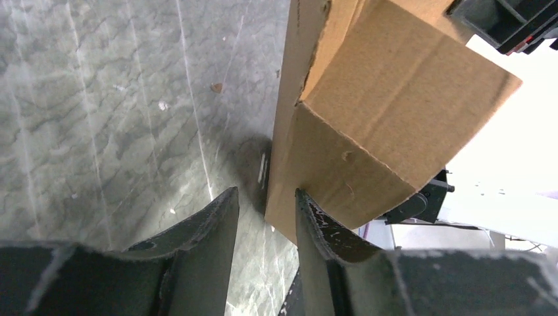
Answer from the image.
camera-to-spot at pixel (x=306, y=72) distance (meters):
0.116
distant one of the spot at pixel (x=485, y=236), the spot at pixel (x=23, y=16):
spot at pixel (x=485, y=236)
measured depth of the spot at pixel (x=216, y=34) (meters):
0.239
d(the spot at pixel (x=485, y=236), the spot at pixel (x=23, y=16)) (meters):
1.074
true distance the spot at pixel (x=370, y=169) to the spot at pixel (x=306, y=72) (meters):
0.049
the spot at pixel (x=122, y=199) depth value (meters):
0.156
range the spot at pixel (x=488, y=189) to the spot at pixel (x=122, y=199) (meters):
0.436
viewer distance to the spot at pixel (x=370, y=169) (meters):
0.122
